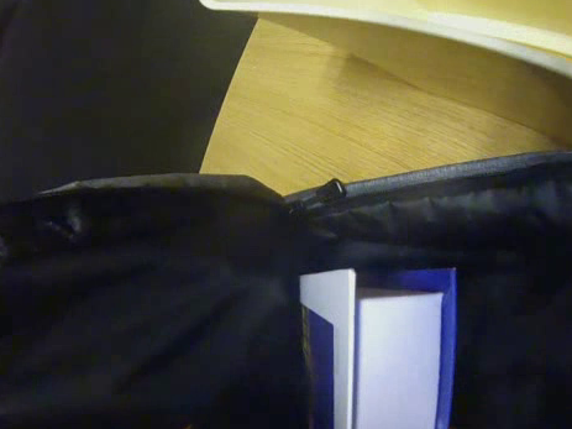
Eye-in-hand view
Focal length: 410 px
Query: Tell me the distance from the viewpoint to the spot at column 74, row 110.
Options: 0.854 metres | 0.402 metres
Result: 0.402 metres
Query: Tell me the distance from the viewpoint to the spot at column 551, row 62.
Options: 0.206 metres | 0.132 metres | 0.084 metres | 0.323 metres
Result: 0.084 metres
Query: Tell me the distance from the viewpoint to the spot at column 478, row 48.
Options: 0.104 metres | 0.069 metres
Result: 0.104 metres
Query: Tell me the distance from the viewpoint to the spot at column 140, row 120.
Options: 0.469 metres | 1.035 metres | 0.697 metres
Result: 0.469 metres
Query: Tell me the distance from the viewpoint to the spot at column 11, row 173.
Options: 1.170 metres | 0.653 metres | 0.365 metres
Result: 0.365 metres
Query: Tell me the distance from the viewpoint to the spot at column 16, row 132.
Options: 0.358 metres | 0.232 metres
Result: 0.358 metres
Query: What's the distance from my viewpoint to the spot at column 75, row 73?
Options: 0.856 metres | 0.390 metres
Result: 0.390 metres
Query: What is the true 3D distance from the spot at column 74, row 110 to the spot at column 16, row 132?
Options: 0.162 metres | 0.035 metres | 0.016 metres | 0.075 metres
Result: 0.075 metres
